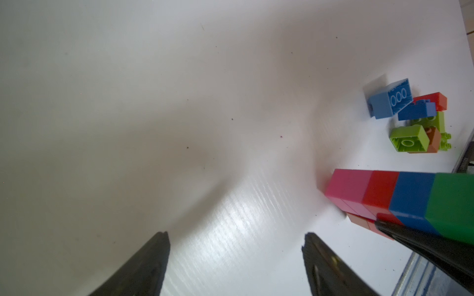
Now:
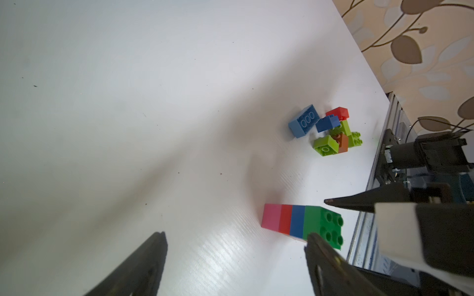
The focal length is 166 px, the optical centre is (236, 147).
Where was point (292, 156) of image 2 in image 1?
[363, 140]
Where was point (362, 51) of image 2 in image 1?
[466, 35]
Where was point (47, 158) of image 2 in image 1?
[70, 41]
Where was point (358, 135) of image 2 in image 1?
[448, 136]
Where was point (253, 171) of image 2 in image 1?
[316, 143]
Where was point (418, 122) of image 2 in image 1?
out of view
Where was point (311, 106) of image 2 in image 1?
[405, 81]
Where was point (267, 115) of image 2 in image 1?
[346, 78]
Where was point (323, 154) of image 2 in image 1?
[400, 149]
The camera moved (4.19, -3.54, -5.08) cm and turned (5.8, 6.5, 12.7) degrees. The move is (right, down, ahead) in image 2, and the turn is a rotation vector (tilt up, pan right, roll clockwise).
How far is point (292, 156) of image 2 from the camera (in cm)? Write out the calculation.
In image 1: (363, 140)
Lens distortion: small
Corrected for the turn = (363, 140) rotated by (-5.8, -6.5, -12.7) degrees = (332, 133)
Parallax in x = 332 - 292 = 40 px
Pixels from centre = 332 - 236 = 96 px
Depth = (focal length × move right - pixels from centre × move ahead) / parallax = (166 × 4.19 - 96 × (-5.08)) / 40 = (695.54 - (-487.68)) / 40 = 1183.22 / 40 = 29.6 cm
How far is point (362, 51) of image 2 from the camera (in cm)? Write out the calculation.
In image 1: (466, 35)
Lens distortion: small, but non-square pixels can throw off triangulation
Depth by eye ≈ 61.2 cm
